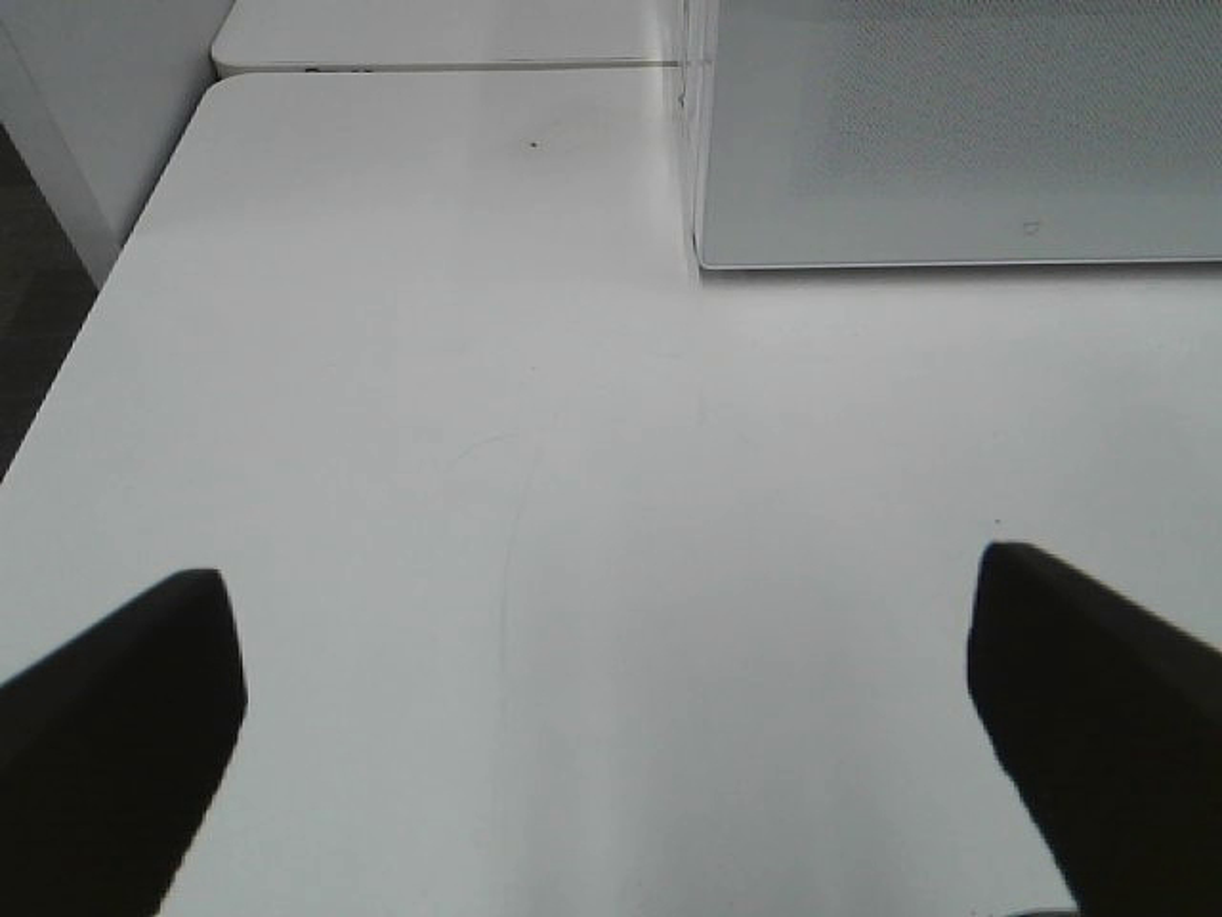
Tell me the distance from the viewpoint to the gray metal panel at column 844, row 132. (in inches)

18.3 inches

